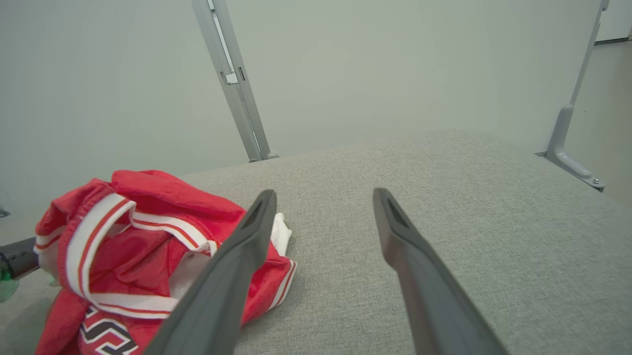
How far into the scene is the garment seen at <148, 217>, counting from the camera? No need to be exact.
196 mm

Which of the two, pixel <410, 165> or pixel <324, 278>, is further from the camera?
pixel <410, 165>

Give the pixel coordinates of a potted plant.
I don't see any potted plant in this image.

